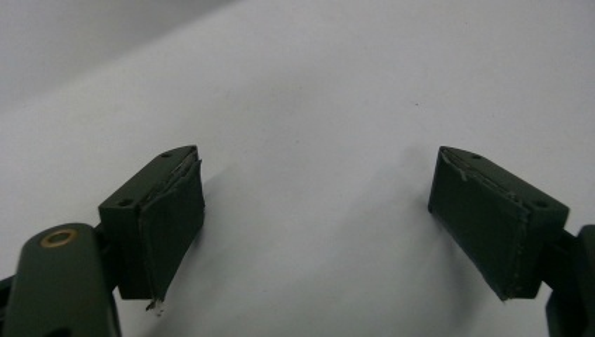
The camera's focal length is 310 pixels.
Comparing how far the spot at pixel (512, 35) and the spot at pixel (584, 191) are from the camera, the farther is the spot at pixel (512, 35).
Of the spot at pixel (275, 282) and the spot at pixel (312, 59), the lower depth value goes to the spot at pixel (275, 282).
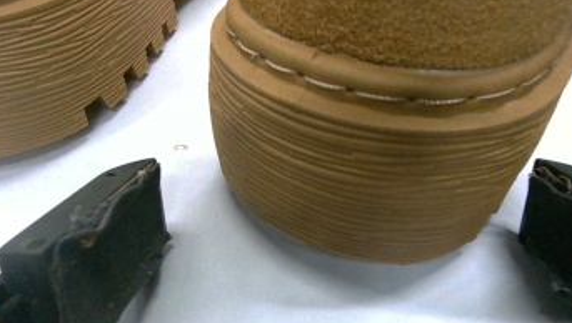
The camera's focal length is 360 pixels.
Comparing how far the spot at pixel (250, 54) and the spot at pixel (197, 258) are from the camera, the farther is the spot at pixel (197, 258).
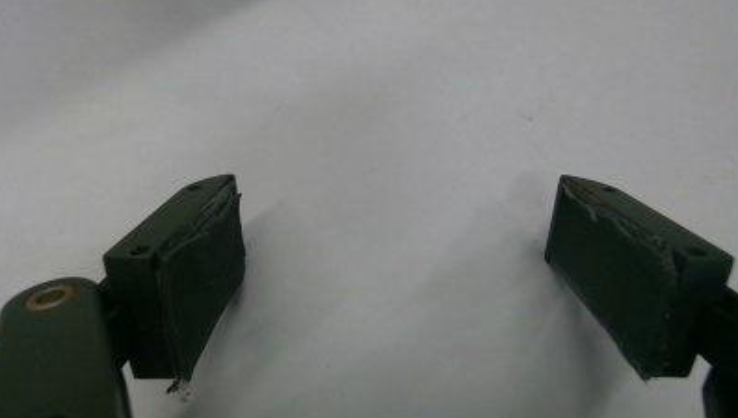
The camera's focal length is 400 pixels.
Comparing how far the spot at pixel (694, 43) and the spot at pixel (147, 153) are from the camera, the farther is the spot at pixel (694, 43).
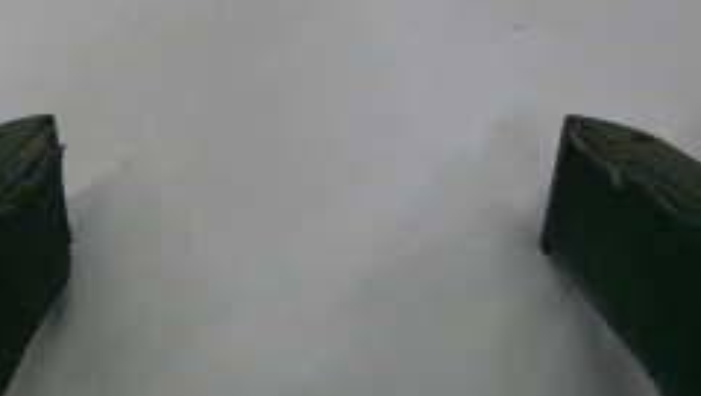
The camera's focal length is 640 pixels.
Comparing how far the spot at pixel (54, 133) and the spot at pixel (300, 98) are from the camera, the farther is the spot at pixel (300, 98).
